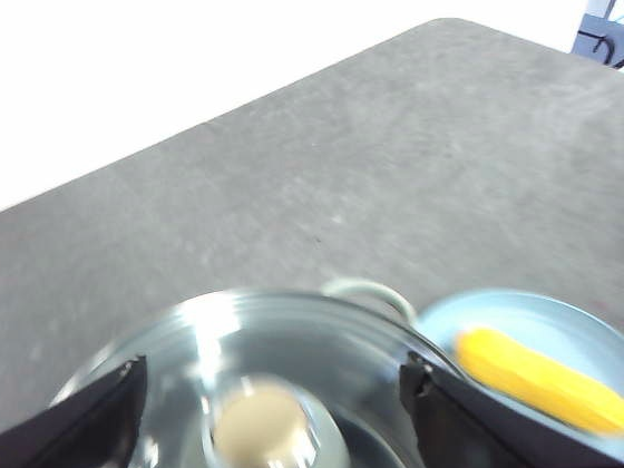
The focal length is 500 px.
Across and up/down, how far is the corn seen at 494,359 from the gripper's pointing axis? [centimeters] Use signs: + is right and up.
[17.0, -13.5]
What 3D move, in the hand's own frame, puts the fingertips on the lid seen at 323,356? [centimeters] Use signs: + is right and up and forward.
[2.9, -9.0, 16.9]
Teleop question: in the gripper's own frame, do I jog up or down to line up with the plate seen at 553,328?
down
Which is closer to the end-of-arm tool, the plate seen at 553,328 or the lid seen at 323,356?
lid
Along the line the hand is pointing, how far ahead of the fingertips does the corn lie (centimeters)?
24.2
